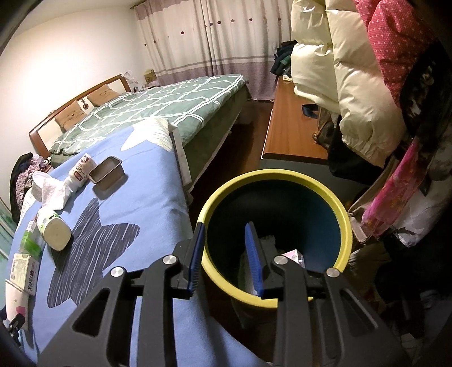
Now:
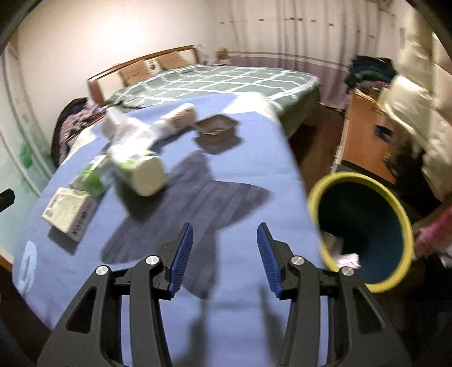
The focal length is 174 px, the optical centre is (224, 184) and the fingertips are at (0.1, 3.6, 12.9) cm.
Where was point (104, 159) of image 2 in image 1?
[33, 224]
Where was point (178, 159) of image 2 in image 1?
[81, 210]
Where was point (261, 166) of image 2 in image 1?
[137, 201]
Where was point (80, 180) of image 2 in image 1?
[22, 246]
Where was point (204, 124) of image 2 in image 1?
[98, 171]
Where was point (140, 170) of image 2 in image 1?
[47, 233]
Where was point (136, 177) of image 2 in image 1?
[47, 238]
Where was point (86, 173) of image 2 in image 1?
[24, 239]
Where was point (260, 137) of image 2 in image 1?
[143, 169]
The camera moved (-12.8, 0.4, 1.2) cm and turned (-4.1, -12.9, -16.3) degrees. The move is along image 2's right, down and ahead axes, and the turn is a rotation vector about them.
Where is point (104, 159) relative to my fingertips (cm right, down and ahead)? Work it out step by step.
Same point in image 1: (33, 224)
Lens distortion: too large to triangulate
Estimated depth ≈ 23.9 cm
Right of the camera ≈ -20.2 cm
Down from the camera ≈ -4.3 cm
From the fingertips = (right, down, depth) - fingertips = (-20.2, -4.3, 23.9) - (0.1, 3.6, 12.9) = (-20.3, -7.9, 11.0) cm
Is that point where the fingertips would close? no
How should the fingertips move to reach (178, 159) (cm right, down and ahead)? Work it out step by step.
Same point in image 1: (81, 210)
Lens distortion: too large to triangulate
Estimated depth ≈ 27.6 cm
Right of the camera ≈ -7.5 cm
Down from the camera ≈ -4.1 cm
From the fingertips = (right, down, depth) - fingertips = (-7.5, -4.1, 27.6) - (0.1, 3.6, 12.9) = (-7.6, -7.7, 14.7) cm
Is that point where the fingertips would close? no
